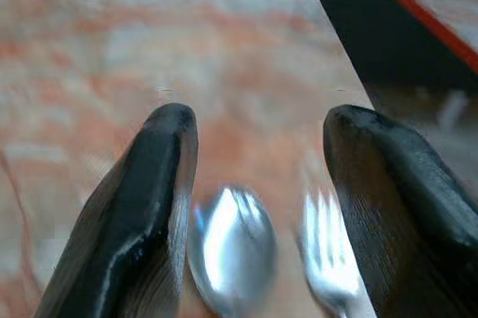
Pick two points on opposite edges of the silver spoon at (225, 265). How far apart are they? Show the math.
Physical size ~ 3.6 cm
Endpoints: (189, 265), (275, 265)
Apparent size = 275 - 189 = 86 px
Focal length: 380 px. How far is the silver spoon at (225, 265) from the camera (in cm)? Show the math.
Distance from the camera = focal length * physical size / apparent size = 380 * 3.6 / 86 = 15.9 cm
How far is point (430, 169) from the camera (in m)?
0.064
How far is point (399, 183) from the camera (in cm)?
6.3
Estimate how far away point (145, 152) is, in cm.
7.0
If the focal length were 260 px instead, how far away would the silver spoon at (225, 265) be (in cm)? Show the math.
Distance from the camera = focal length * physical size / apparent size = 260 * 3.6 / 86 = 10.9 cm
